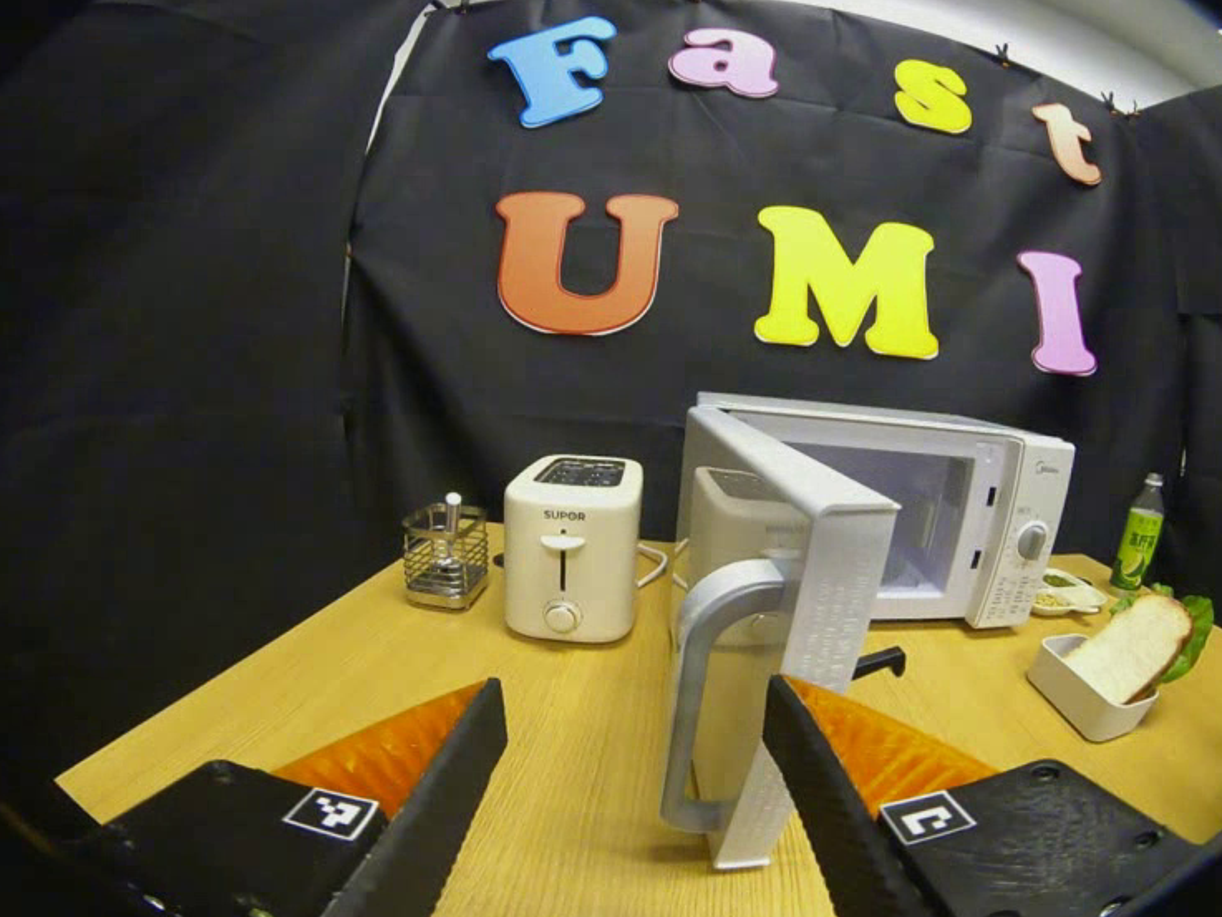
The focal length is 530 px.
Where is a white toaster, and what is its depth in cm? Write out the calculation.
Position in the image: (572, 498)
Opposite edges: (506, 543), (635, 551)
Size in the image = √((635 - 506)² + (551 - 543)²) = 129 px
Actual size ≈ 11.7 cm
Depth = focal length · actual size / size in the image = 530 · 11.7 / 129 = 48.1 cm
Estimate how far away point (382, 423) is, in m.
0.851
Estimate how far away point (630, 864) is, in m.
0.210
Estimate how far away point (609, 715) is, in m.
0.365
